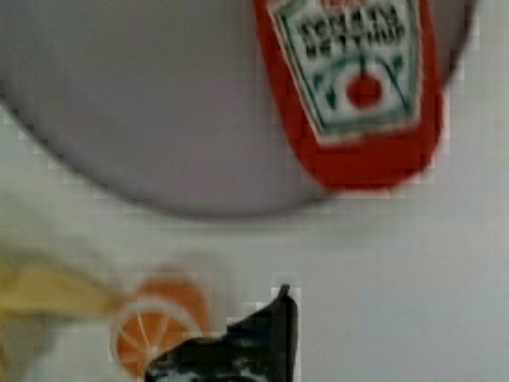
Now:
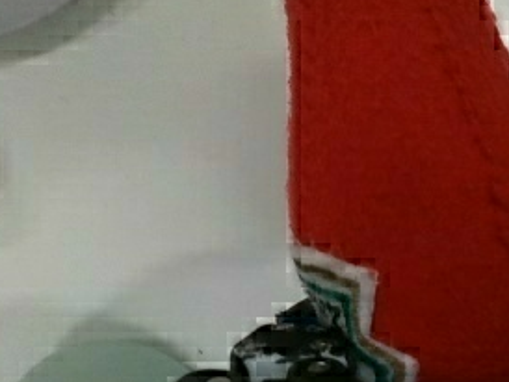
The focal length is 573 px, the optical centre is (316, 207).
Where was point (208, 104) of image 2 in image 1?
out of view
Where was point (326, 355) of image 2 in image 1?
on the gripper
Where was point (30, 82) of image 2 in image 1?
out of view
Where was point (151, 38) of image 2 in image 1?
out of view
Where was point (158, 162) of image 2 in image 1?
out of view
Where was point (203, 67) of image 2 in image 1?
out of view
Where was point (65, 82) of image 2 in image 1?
out of view
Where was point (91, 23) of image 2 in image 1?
out of view
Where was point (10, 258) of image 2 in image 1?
out of view
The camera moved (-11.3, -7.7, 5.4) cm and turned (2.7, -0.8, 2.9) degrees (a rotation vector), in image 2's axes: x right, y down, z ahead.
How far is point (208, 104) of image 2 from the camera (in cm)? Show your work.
In image 1: out of view, so can't triangulate
Depth ≈ 28.0 cm
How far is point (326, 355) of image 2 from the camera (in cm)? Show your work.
In image 1: it moves with the camera, so can't triangulate
Depth ≈ 11.9 cm
